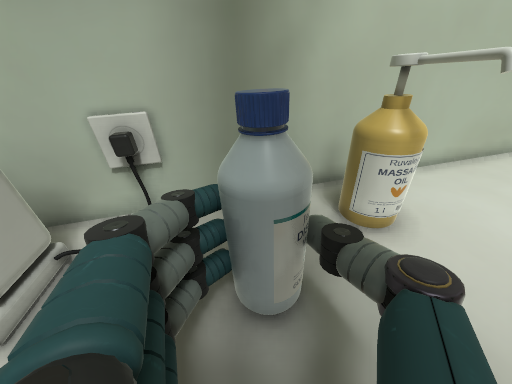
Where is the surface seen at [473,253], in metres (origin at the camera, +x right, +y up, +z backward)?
(0.293, -0.083, -0.267)

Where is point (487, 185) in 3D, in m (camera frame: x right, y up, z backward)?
(0.480, 0.013, -0.411)

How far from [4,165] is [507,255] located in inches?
28.89

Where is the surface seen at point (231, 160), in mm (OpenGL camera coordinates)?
(-17, 22, -139)

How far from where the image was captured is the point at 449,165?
0.500 m

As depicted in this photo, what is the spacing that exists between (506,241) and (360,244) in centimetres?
31.8

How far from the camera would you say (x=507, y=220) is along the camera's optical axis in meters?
0.319

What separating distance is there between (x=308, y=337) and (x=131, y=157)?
34.3 cm

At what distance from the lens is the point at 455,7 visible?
34.0cm

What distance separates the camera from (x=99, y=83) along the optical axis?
0.933 ft

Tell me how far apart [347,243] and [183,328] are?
0.187 m

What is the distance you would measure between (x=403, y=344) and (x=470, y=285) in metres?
0.246

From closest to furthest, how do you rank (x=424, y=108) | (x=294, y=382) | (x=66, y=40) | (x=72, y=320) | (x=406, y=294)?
(x=72, y=320) → (x=406, y=294) → (x=294, y=382) → (x=66, y=40) → (x=424, y=108)

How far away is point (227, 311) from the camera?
0.218 metres

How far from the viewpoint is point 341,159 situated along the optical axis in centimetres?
44.0

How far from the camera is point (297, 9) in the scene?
293mm

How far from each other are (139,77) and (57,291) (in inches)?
12.54

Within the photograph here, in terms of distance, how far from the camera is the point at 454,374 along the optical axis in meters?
0.066

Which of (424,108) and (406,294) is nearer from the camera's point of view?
(406,294)

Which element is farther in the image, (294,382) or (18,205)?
(18,205)

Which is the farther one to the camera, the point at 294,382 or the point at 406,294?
the point at 294,382

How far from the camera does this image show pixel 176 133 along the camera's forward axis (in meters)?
0.339

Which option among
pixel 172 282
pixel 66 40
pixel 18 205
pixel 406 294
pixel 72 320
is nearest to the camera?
pixel 72 320
